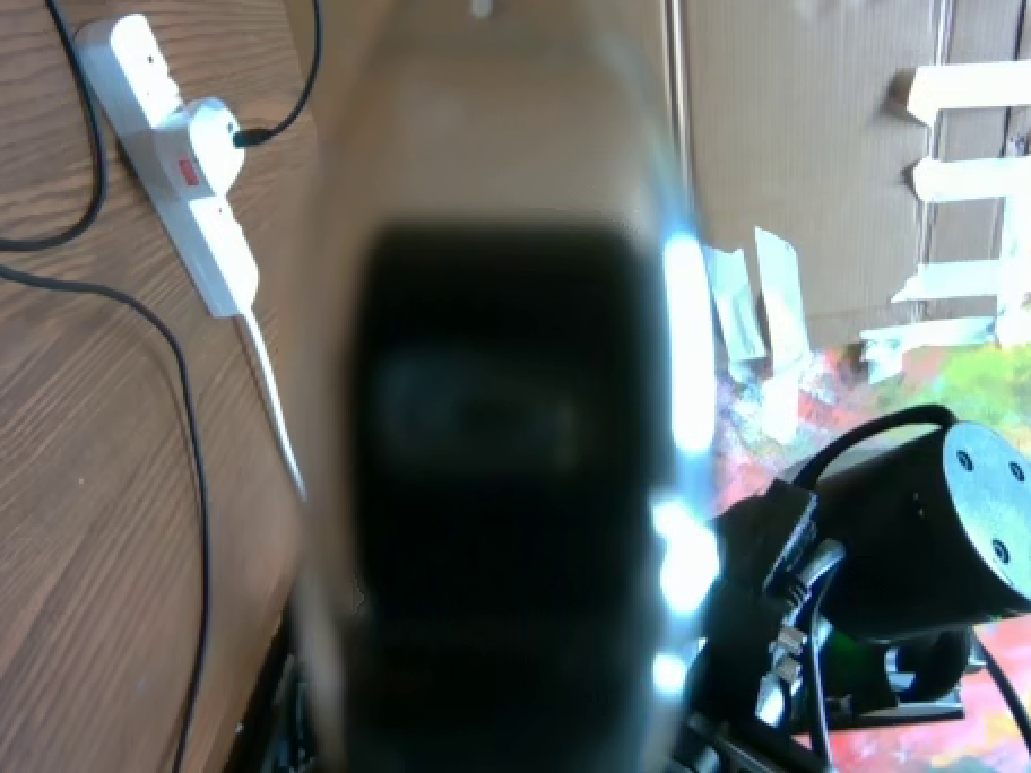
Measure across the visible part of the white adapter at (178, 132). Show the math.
Real size ≈ 19.6 cm
Opposite edges: (118, 19), (257, 278)
Apparent size = sqrt((257 - 118)^2 + (278 - 19)^2) = 294 px
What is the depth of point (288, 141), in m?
0.767
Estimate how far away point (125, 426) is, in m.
0.414
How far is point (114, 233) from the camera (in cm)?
43.0
